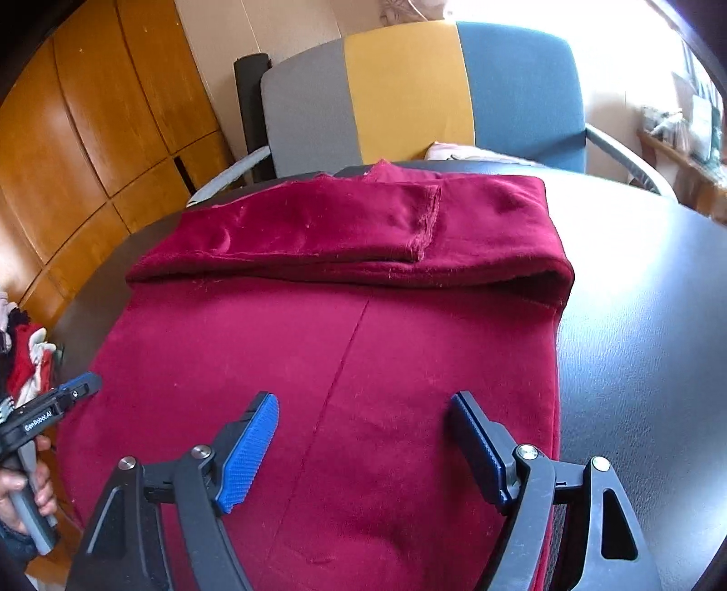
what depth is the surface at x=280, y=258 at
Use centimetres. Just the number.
18

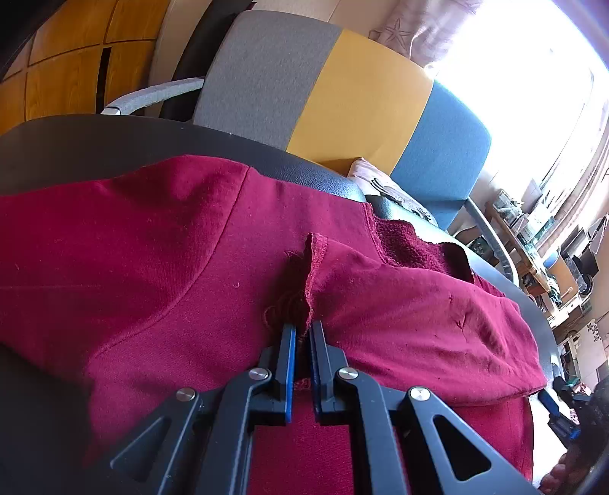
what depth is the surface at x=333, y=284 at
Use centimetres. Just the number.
15

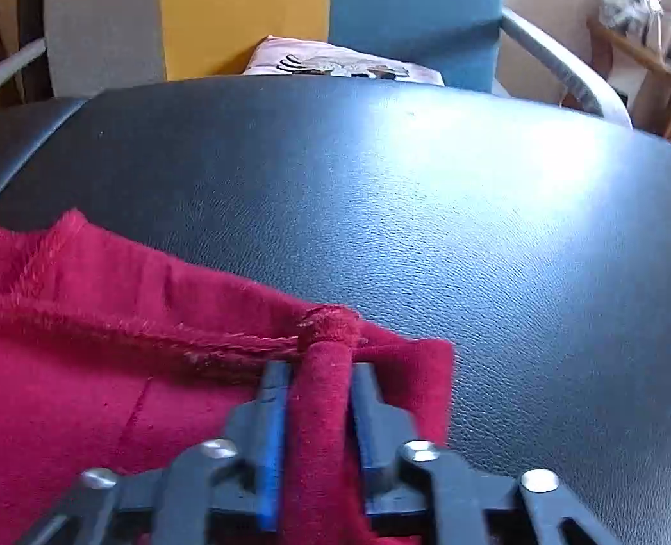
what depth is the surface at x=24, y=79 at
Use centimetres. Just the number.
78

